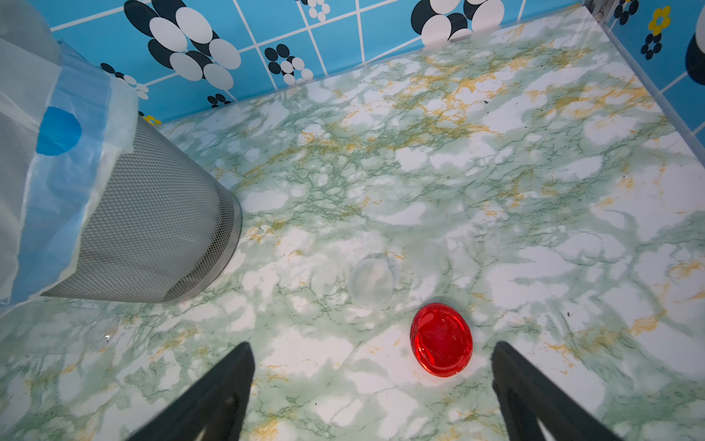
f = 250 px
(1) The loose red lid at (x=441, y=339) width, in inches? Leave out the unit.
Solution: 2.4
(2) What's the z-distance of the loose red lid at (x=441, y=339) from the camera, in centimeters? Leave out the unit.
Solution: 25.3
